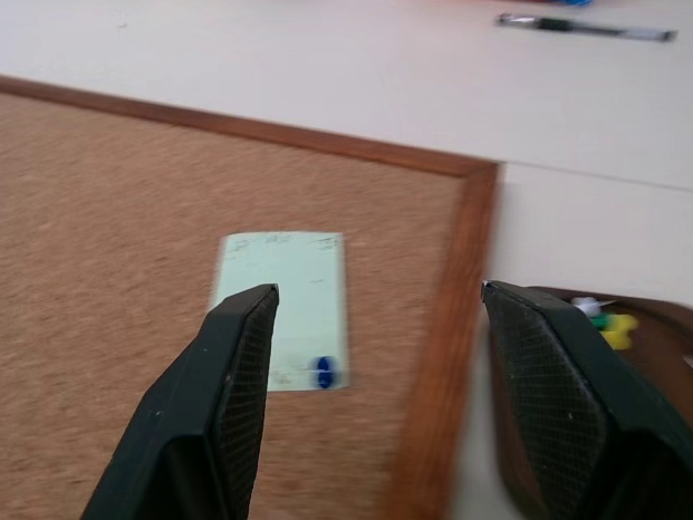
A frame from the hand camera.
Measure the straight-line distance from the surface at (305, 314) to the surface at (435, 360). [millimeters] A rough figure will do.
50 millimeters

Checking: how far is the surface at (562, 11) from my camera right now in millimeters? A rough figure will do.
438 millimeters

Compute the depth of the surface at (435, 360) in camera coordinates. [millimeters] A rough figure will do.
149 millimeters

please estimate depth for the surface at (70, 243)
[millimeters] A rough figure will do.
189 millimeters

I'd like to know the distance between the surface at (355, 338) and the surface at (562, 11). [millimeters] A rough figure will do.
448 millimeters

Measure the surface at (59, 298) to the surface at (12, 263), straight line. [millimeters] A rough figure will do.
34 millimeters

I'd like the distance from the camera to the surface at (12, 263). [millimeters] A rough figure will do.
180 millimeters

